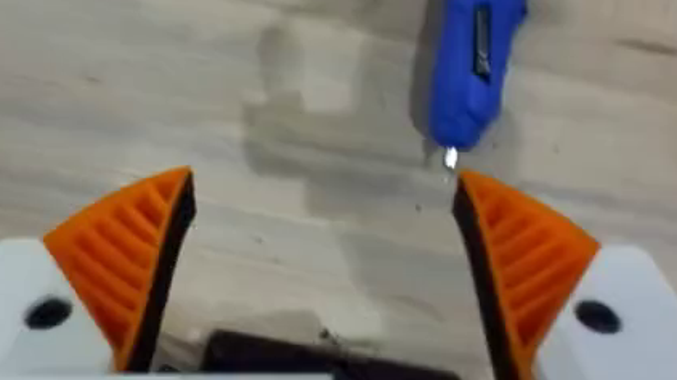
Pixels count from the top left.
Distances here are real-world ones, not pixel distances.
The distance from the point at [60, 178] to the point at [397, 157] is 24.5 centimeters.
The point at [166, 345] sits 45.7 centimeters from the camera.
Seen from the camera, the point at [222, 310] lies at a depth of 45.2 centimeters.
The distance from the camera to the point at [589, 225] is 45.3 centimeters.
